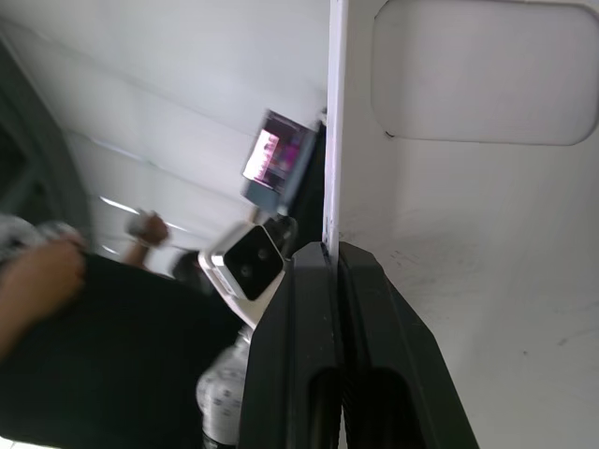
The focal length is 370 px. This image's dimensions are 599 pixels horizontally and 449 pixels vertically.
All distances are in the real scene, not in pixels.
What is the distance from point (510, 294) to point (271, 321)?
8.3 centimetres

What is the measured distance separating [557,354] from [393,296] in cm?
8.1

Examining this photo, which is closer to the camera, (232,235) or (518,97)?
(518,97)

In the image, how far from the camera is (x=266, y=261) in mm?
254

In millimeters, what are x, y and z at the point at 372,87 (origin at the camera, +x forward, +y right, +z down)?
(106, 22, -39)

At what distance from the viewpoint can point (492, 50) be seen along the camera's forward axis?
10.7 cm

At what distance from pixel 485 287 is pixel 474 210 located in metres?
0.024

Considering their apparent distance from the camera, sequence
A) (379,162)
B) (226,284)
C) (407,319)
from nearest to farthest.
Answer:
(407,319) → (379,162) → (226,284)

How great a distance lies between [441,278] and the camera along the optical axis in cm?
10.9

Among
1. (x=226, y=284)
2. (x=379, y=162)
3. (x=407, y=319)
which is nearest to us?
(x=407, y=319)

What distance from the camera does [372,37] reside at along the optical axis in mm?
107

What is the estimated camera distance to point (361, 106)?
0.347 ft

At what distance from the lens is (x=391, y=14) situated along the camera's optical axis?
0.106 metres

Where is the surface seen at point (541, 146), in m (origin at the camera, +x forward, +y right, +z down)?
(0.111, 0.075, -0.024)

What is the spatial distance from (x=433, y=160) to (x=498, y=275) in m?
0.041

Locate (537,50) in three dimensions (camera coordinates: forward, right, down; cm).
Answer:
(10.8, 7.2, -5.1)

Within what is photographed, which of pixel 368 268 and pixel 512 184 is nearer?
pixel 368 268

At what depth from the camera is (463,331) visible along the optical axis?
4.41 inches

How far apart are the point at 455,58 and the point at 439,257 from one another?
2.29 inches

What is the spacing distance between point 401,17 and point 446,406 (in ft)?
0.333

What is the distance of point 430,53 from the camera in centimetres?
10.6

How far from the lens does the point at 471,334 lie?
0.371ft
